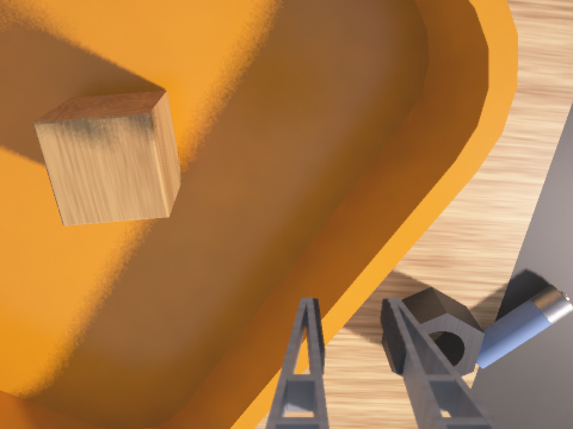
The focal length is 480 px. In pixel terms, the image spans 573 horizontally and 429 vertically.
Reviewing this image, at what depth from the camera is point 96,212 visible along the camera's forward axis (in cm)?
15.9

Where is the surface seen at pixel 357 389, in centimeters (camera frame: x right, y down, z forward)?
(3.7, 9.1, 25.4)

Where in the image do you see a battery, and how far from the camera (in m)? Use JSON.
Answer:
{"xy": [523, 324], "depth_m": 0.226}

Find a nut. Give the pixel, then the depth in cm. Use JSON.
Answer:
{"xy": [450, 318], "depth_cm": 21.1}

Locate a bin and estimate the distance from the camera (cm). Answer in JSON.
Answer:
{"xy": [251, 227], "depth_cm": 20.5}

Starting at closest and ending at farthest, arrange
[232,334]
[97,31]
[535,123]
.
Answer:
[97,31], [535,123], [232,334]

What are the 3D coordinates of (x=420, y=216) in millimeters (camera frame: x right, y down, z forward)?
(42, 1, 152)

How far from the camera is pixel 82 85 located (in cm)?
17.6

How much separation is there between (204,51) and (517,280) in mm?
174

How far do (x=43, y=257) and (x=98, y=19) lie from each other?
0.335ft

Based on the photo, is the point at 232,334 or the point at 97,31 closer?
the point at 97,31

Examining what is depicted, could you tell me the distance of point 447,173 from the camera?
0.478ft

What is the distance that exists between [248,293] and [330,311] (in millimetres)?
63

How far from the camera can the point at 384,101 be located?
18.6cm

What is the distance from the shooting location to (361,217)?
0.180 metres

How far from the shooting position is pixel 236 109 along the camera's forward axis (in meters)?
0.183

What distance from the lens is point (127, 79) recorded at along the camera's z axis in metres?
0.176

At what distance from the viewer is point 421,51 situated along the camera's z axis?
0.179 metres

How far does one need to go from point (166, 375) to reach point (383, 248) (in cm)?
14.0

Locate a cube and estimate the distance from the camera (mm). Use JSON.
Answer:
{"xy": [111, 157], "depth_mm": 152}

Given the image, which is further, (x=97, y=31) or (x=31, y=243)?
(x=31, y=243)
